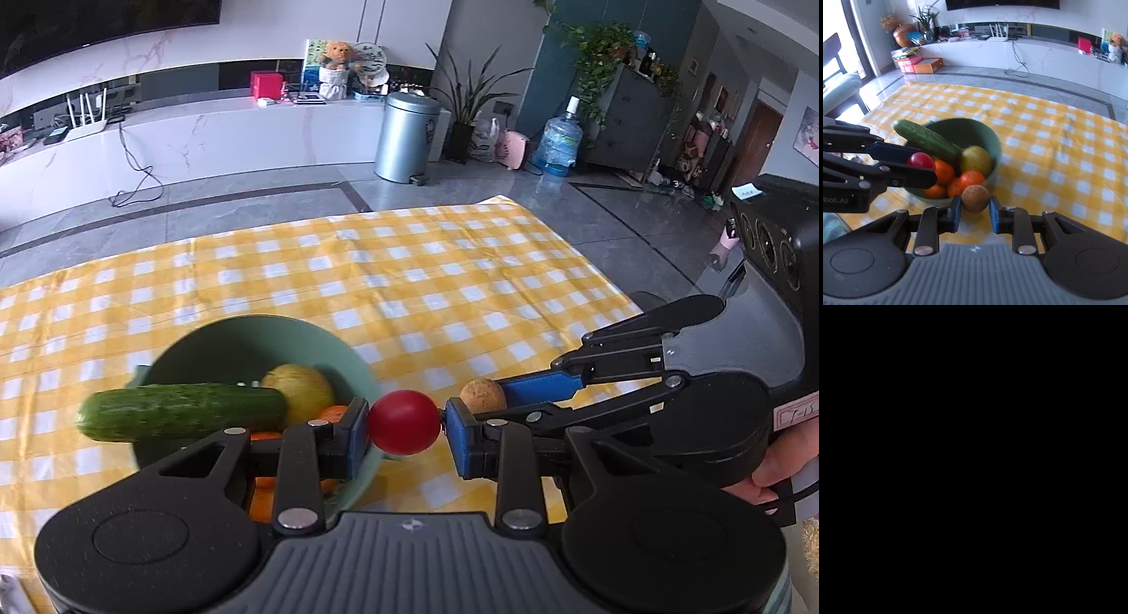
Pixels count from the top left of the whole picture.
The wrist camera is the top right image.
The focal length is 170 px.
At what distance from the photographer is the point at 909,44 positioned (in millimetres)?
1939

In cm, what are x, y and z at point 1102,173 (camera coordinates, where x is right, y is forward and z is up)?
(28.7, 32.3, -4.5)

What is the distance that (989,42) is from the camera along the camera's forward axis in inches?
59.55

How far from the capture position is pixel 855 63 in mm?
1989

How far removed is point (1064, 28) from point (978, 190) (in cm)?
188.6

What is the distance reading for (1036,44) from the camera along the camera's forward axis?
134.5 centimetres

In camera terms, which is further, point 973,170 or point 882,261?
point 973,170

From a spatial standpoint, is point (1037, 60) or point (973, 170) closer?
point (973, 170)

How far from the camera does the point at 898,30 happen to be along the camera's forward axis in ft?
5.851

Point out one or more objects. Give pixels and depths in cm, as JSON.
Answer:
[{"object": "green bowl", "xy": [993, 138], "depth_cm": 33.6}, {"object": "yellow-green fruit", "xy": [976, 159], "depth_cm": 31.4}, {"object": "cucumber", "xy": [927, 141], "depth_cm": 30.9}, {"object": "small brown round fruit", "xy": [975, 199], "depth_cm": 13.7}]

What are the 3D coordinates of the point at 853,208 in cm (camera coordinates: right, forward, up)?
(-7.1, 8.0, -3.2)

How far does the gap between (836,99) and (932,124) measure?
2.568 ft

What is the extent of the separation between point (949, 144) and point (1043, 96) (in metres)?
1.201

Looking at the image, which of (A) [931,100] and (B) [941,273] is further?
(A) [931,100]

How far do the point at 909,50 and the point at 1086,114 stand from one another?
2.146 metres

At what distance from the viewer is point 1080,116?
17.98 inches

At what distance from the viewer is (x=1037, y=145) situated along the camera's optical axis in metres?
0.402

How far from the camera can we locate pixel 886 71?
2.378 m
